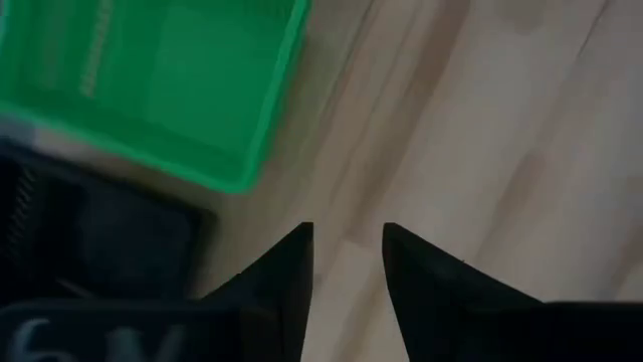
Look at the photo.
1. Which one is more distant from the lens: the surface at (499, 50) or the surface at (461, 297)? Format: JSON
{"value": "surface at (499, 50)"}
2. Who's farther from the camera here, the surface at (3, 157) or the surface at (590, 170)? Format: JSON
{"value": "surface at (3, 157)"}
3. How far would I have to move to get from the surface at (194, 206) to the surface at (499, 50) in a straight line (centimetres)? Format: JSON
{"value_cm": 37.1}
4. If you measured from the camera, would the surface at (194, 206) or the surface at (478, 57) be closer? Format: JSON
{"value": "surface at (478, 57)"}
